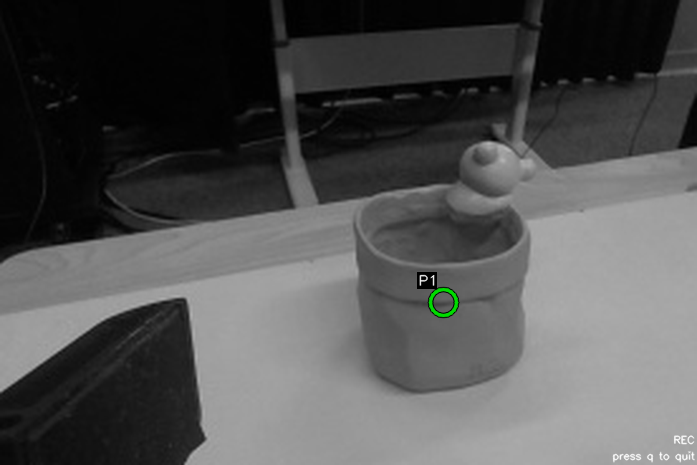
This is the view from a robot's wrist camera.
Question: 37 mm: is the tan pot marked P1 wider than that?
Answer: yes

